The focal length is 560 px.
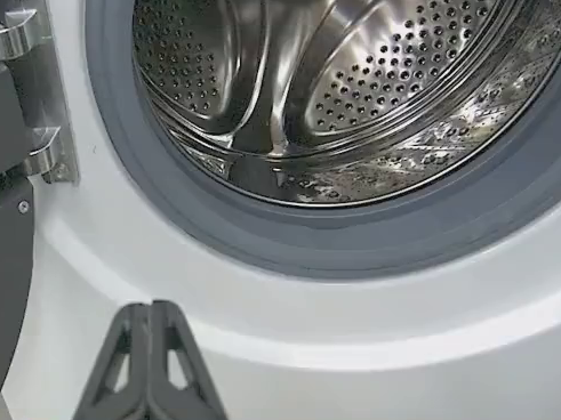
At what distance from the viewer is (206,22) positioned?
0.71 meters

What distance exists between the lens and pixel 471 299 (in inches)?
18.87

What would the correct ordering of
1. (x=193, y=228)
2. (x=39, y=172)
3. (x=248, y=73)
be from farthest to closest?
(x=248, y=73), (x=193, y=228), (x=39, y=172)

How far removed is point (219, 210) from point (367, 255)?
118 millimetres

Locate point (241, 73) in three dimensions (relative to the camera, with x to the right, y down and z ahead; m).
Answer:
(-0.053, -0.172, 0.763)

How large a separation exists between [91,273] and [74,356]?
0.09 m

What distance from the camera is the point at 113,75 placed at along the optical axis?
1.251 feet

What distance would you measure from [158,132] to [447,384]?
318mm

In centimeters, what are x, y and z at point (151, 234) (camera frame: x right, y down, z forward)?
(-10.1, 1.8, 44.2)

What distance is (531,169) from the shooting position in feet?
1.47

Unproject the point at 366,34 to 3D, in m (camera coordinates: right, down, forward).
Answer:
(0.096, -0.205, 0.756)

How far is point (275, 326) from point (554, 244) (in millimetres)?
212

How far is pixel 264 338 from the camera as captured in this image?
0.48 meters

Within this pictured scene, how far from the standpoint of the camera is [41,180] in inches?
15.99

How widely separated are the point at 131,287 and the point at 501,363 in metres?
0.31

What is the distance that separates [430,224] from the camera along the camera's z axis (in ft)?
1.53

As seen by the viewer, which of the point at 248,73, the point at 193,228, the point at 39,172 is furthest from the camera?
the point at 248,73

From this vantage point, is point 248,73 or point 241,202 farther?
point 248,73

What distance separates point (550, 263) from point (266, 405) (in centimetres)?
24.9

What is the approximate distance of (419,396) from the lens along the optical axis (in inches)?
19.83

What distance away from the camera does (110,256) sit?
1.467ft

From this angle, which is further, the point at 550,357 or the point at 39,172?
the point at 550,357
